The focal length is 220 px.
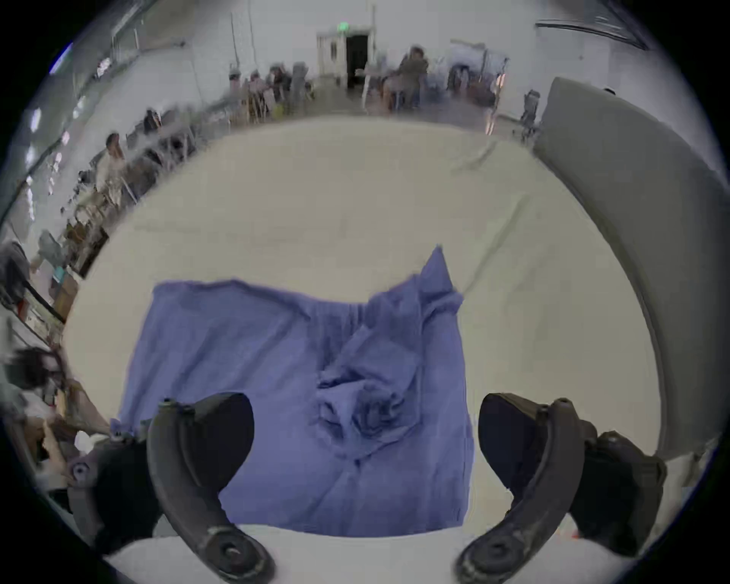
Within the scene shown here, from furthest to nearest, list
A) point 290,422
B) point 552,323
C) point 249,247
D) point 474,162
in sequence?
point 474,162 > point 249,247 > point 552,323 > point 290,422

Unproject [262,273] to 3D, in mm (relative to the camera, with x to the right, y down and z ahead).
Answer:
(-172, -31, 335)

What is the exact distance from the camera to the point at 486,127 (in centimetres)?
336.6

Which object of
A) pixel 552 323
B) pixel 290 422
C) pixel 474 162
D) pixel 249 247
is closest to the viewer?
pixel 290 422

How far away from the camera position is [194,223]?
0.431 m

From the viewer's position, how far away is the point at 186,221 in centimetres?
44.1

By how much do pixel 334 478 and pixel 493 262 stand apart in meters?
0.405

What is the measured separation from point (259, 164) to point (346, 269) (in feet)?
1.924

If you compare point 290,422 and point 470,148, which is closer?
point 290,422

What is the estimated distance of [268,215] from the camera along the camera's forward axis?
424 millimetres

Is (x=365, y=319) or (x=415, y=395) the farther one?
(x=365, y=319)

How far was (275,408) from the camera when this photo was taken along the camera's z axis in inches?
8.63

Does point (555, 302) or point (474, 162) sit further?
point (474, 162)

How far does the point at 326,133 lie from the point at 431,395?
39.55 inches

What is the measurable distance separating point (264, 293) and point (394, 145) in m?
0.698

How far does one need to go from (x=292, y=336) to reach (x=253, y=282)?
4.99 inches

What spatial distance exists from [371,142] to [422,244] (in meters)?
0.576

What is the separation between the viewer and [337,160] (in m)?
0.579

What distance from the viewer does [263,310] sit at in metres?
0.296

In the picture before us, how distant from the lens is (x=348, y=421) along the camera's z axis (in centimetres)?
20.3

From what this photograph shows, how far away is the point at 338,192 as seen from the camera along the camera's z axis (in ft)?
1.519

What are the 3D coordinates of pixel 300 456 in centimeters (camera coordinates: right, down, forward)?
(-7.2, 18.3, 18.9)

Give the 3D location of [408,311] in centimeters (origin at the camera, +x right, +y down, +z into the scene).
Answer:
(5.6, 2.6, 27.5)
